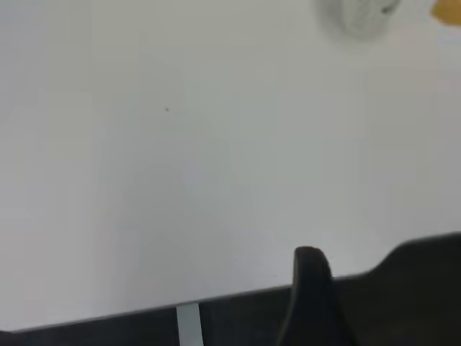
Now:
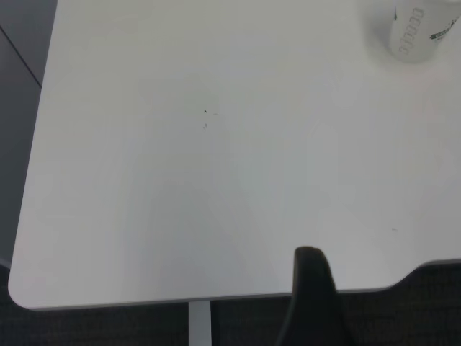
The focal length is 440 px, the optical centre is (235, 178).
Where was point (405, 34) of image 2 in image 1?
[357, 10]
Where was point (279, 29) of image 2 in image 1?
[230, 18]
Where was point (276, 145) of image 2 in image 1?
[243, 137]
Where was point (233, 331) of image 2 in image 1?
[225, 327]
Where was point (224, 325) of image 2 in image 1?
[214, 321]
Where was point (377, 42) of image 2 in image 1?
[330, 21]
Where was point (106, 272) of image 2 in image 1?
[84, 290]
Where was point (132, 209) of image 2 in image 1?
[103, 221]
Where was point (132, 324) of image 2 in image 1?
[121, 334]
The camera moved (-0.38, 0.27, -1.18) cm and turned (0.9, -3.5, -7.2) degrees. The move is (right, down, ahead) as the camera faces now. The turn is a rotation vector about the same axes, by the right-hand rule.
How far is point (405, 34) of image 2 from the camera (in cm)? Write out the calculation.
In image 1: (357, 10)
Lens distortion: small
Without the rotation = (357, 10) rotated by (-0.9, 3.5, 7.2) degrees = (406, 33)
Disparity in x = 406 − 405 = 1 px, too small to triangulate
Estimated depth ≈ 55.4 cm
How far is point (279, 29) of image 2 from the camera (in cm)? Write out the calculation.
In image 1: (230, 18)
Lens distortion: small
Without the rotation = (230, 18) rotated by (-0.9, 3.5, 7.2) degrees = (276, 28)
Disparity in x = 276 − 279 = -3 px, too small to triangulate
Estimated depth ≈ 62.4 cm
